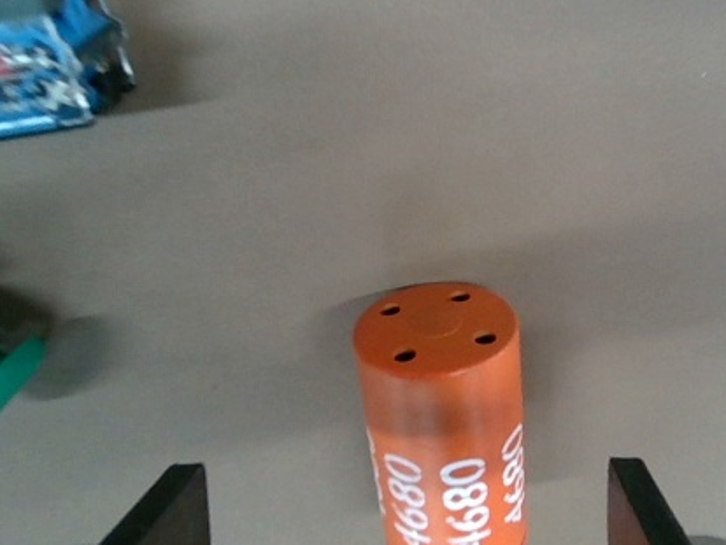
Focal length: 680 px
**how far forward must the claw go to be level with the orange cylinder at (441,454)
Give it in centimeters. Answer in a sentence.**
The forward distance from the fingertips along the approach axis to the orange cylinder at (441,454) is 1.2cm.

**how do i move the hand so it points straight at the orange cylinder at (441,454), left/right and up/down
Give it in centimeters. Answer in a sentence.**
Depth aside, aligning with the orange cylinder at (441,454) needs a move of 0.7cm right and 0.0cm up.

